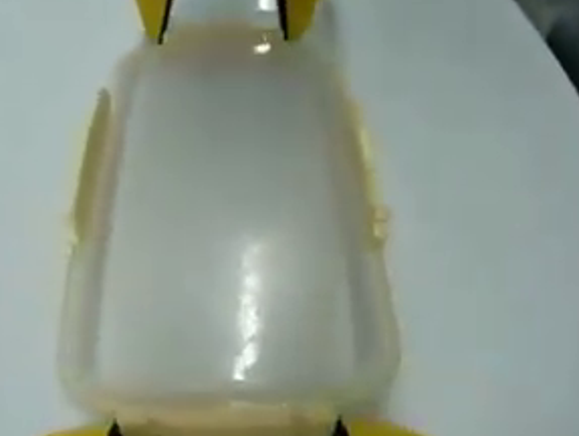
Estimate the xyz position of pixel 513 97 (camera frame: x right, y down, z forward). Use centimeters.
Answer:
(13.7, -7.1, 22.7)

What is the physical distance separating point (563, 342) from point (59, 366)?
0.198 meters

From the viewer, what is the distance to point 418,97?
0.213 meters

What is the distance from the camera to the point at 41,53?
0.691 ft

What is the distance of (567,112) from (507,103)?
0.179 ft

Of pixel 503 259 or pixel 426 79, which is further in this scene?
pixel 426 79

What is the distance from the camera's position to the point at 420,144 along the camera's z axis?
0.195 metres

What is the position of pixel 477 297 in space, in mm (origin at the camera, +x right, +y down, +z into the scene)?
(75, 31, 157)

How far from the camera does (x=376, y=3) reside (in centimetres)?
26.4

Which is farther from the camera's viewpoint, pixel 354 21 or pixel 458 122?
pixel 354 21

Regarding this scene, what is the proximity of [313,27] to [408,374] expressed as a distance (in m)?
0.196

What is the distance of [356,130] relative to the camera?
0.630 ft

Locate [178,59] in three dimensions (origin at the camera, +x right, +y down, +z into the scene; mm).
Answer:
(-56, -83, 208)

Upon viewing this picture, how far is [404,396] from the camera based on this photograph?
0.441 feet

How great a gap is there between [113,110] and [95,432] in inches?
5.80

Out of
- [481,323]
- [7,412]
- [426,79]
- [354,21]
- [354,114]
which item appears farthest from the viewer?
[354,21]

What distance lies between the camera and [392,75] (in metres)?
0.220

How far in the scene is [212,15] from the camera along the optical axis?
23.6 centimetres

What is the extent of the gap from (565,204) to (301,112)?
0.473ft

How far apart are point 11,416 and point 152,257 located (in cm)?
7.9

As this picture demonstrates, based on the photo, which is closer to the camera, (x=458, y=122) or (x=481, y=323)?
(x=481, y=323)

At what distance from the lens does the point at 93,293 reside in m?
0.139

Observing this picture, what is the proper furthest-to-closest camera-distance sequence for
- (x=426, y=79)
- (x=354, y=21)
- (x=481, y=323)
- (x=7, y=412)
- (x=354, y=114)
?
(x=354, y=21)
(x=426, y=79)
(x=354, y=114)
(x=481, y=323)
(x=7, y=412)
